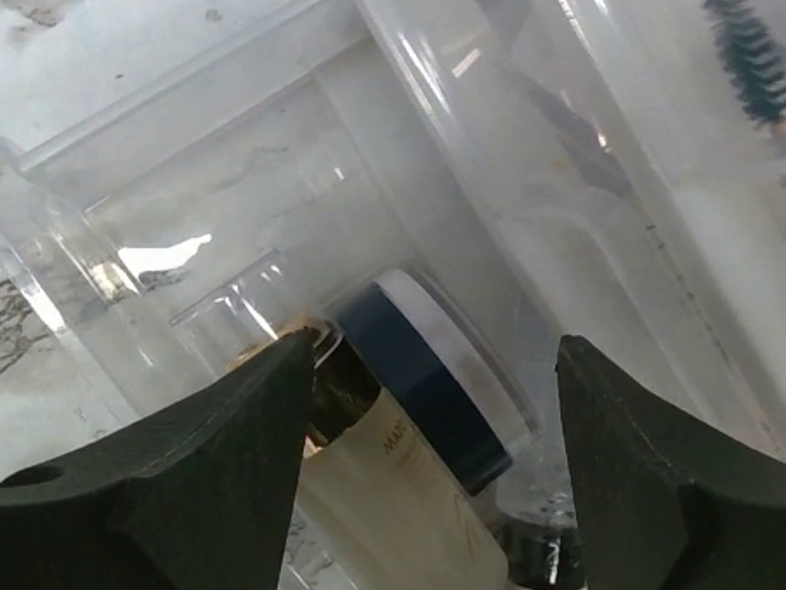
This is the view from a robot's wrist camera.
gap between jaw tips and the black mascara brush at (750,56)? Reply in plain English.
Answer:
Measured from the fingertips, the black mascara brush at (750,56) is 85 mm away.
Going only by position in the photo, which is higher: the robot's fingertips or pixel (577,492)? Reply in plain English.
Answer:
The robot's fingertips are higher in the photo.
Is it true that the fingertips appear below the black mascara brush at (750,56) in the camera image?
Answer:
Yes.
